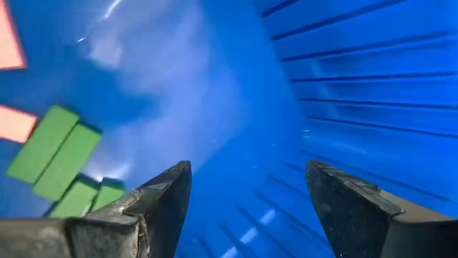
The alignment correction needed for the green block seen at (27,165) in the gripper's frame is 19.4cm to the left and 4.5cm down.
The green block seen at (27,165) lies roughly 21.8cm from the fingertips.
